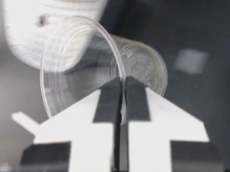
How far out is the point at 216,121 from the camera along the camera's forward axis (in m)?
0.220

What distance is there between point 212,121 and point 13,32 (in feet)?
1.127

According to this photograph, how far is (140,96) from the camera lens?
9.0cm

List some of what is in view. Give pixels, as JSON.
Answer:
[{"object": "cup", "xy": [142, 65]}]

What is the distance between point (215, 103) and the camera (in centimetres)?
22.1

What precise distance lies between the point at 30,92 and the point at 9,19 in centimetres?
13.3

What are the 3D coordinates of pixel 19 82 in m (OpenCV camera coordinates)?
(-0.149, -0.006, 0.425)

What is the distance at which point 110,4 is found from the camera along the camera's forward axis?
0.875ft

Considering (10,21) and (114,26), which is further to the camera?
(10,21)

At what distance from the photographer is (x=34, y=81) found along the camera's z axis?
1.304 feet

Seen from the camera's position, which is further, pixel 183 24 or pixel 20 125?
pixel 20 125

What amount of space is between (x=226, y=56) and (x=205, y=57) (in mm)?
17

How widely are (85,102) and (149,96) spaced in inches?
0.83

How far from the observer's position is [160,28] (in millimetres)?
256

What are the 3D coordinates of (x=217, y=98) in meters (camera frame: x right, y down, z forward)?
(0.084, 0.010, 0.220)

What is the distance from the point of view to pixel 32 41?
379 mm

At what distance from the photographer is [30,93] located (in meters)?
0.406

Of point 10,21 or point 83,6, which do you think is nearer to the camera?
point 83,6
